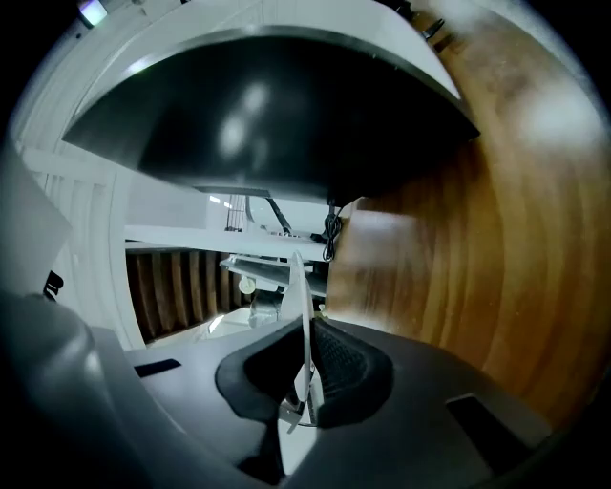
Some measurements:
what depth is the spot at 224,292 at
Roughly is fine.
2.9m
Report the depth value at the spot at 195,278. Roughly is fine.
2.3m
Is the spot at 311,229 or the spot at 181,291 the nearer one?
The spot at 311,229
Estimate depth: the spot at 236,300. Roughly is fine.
3.3m
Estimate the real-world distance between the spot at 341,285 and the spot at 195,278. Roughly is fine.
3.0m
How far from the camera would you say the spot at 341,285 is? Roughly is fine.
0.4m
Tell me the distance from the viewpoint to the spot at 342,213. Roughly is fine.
0.5m
